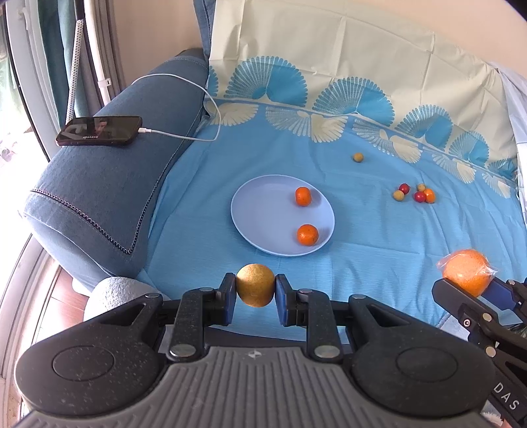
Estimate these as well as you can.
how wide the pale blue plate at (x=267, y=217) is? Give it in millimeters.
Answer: Somewhere near 198 millimeters.
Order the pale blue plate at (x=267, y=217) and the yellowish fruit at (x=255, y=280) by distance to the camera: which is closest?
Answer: The yellowish fruit is the nearer one.
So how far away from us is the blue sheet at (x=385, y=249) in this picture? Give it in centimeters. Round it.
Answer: Somewhere near 45 centimeters.
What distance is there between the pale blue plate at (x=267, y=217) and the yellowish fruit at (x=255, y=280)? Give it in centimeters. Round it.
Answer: Around 34 centimeters, point to point.
